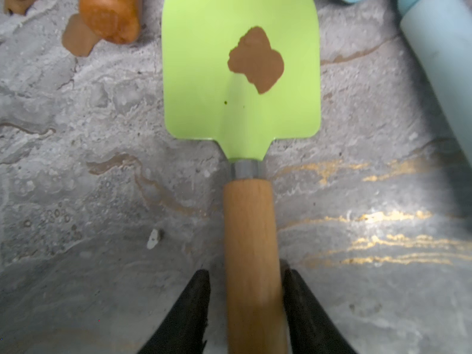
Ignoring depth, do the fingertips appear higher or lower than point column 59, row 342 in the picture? higher
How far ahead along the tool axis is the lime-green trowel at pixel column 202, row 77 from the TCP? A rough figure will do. 4 centimeters
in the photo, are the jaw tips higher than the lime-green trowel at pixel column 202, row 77 no
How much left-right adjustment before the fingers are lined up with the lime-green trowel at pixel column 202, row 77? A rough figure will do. left by 2 centimeters
